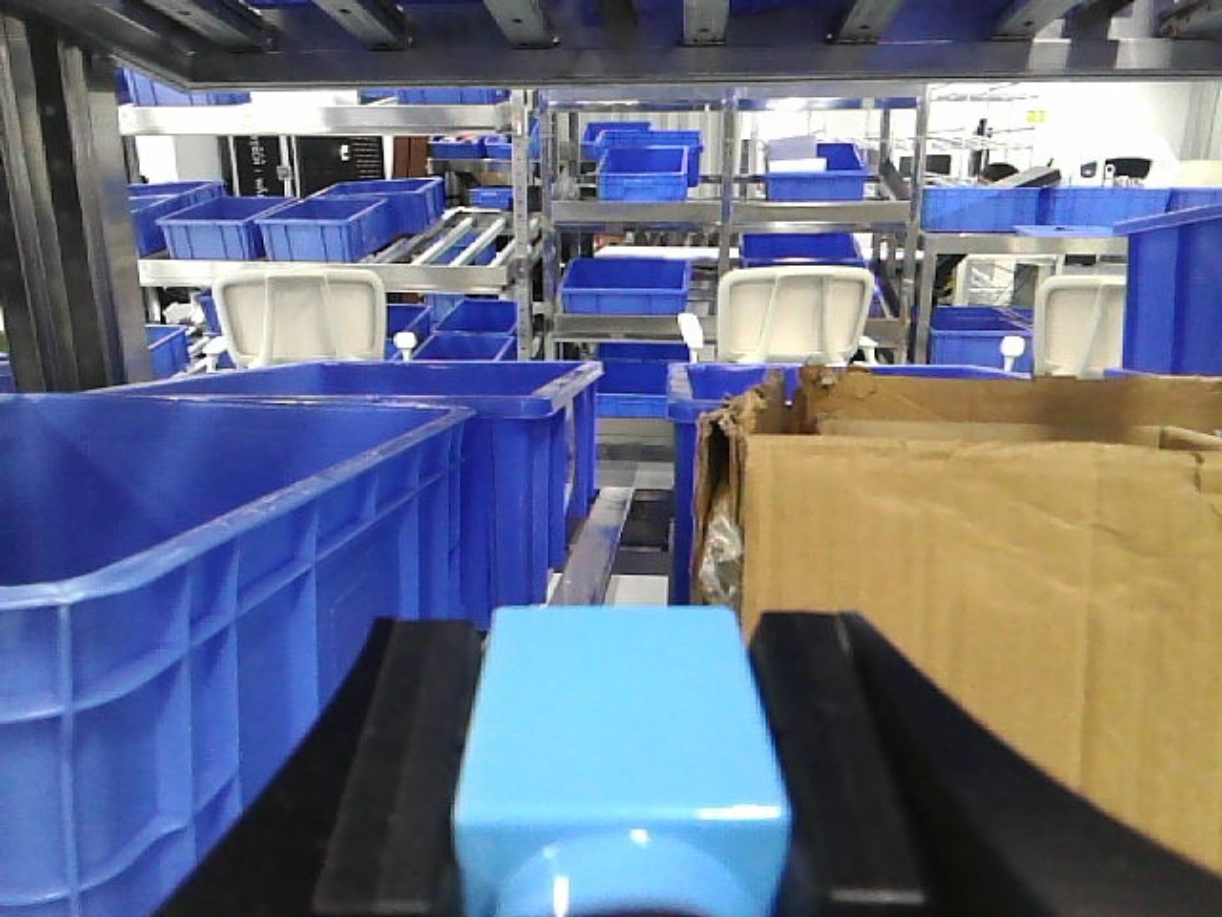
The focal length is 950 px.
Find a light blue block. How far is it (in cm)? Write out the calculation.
Pixel: (621, 788)
Edges: (464, 762), (776, 762)
Size in the image = 776 − 464 = 312 px
Real size ≈ 2.8 cm
Depth = focal length × real size / size in the image = 950 × 2.8 / 312 = 8.5 cm
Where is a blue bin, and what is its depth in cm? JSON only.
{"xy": [205, 554], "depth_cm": 26.6}
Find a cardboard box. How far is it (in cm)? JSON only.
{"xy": [1024, 530], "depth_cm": 29.6}
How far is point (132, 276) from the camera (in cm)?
91.0
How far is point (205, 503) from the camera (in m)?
0.638
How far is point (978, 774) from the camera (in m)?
0.082
